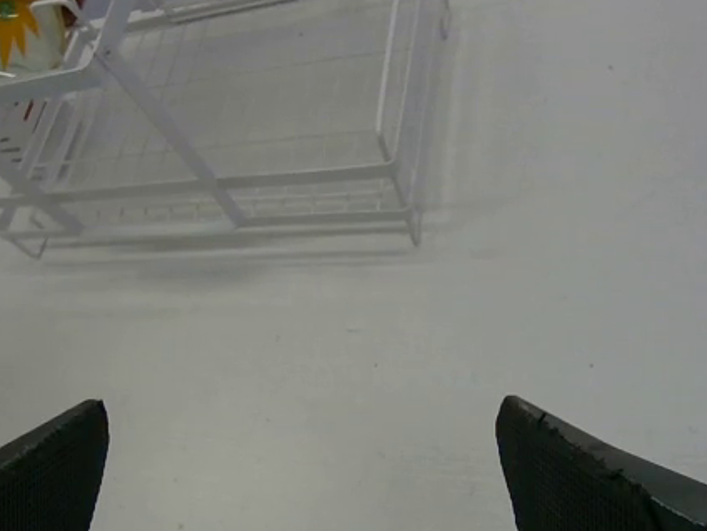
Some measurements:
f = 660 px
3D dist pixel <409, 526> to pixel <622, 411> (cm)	15
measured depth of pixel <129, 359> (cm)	55
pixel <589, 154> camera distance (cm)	52
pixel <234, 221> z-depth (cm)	57
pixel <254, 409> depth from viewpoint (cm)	49
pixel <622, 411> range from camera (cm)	42
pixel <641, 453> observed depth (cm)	40
